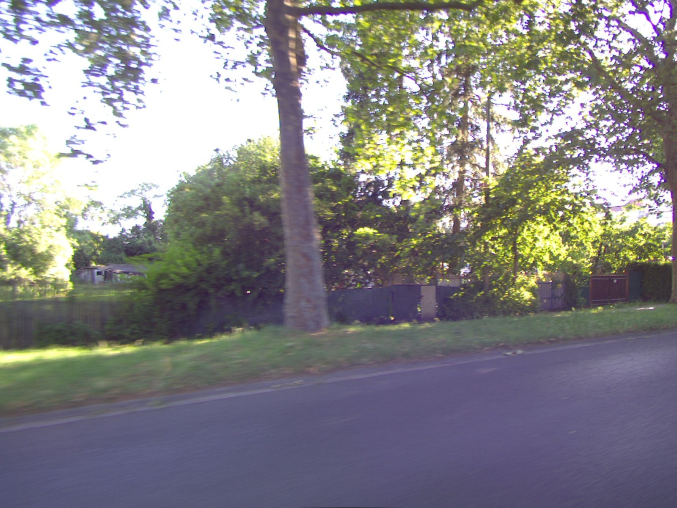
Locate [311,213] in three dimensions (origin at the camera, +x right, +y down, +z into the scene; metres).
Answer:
(-0.48, -0.69, 7.48)

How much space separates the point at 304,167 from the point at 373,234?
855 centimetres

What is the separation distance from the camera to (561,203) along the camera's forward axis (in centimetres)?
1521

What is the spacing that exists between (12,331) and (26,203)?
3158cm

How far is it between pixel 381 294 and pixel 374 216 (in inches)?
150

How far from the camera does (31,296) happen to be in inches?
433

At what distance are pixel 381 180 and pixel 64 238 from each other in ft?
97.4

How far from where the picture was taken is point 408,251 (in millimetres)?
18606

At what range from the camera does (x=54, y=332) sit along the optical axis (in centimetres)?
1097

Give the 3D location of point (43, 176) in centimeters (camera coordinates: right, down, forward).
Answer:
(-2512, -632, 3646)

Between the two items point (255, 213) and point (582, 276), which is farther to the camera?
point (582, 276)

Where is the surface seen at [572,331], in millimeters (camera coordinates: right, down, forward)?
(4660, 1481, 8137)

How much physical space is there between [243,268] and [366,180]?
33.5 feet

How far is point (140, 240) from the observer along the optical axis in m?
50.9

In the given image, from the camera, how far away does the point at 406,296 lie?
16.6 metres

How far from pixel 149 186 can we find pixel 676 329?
54.4 meters

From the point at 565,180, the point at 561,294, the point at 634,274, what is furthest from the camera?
the point at 634,274

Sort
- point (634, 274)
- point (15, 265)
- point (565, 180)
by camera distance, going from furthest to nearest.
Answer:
1. point (15, 265)
2. point (634, 274)
3. point (565, 180)

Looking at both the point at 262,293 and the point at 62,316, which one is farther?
the point at 262,293

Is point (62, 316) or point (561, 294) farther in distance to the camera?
point (561, 294)

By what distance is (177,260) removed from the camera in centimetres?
1153

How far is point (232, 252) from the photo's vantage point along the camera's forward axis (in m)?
13.2

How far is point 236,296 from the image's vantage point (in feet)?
42.3
